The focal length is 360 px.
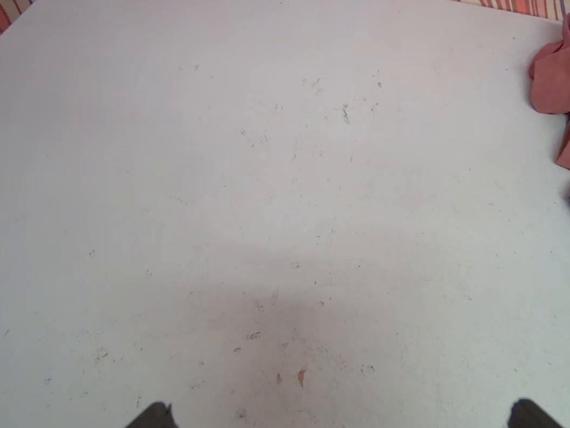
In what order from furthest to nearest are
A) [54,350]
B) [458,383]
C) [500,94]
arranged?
1. [500,94]
2. [54,350]
3. [458,383]

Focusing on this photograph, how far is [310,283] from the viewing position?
0.228 meters

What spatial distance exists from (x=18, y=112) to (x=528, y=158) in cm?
40.7

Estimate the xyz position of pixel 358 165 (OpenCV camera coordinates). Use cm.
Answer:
(6.0, -3.6, 27.6)

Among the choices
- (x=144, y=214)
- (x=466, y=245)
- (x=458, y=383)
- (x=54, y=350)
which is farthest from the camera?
(x=144, y=214)

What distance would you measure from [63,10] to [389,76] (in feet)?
1.031

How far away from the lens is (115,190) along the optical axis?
0.269m

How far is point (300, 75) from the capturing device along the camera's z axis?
331 millimetres

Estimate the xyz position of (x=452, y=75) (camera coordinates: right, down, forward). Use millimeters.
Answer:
(165, -127, 332)

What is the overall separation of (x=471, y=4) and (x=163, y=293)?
1.427 ft

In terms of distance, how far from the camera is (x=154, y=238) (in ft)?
0.815

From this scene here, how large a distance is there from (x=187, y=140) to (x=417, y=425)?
0.790 feet

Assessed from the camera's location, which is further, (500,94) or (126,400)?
(500,94)

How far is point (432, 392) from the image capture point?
0.192 metres

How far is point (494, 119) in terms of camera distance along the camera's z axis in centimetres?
30.1

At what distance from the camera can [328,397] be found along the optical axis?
0.194 metres

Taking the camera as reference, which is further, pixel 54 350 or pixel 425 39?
pixel 425 39

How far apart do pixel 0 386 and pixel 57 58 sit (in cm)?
25.0

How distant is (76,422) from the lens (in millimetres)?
196

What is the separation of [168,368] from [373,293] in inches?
4.88

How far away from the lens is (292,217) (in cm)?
25.4

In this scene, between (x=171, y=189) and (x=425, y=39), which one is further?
(x=425, y=39)

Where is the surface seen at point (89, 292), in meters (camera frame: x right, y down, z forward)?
(-0.112, 0.043, 0.232)
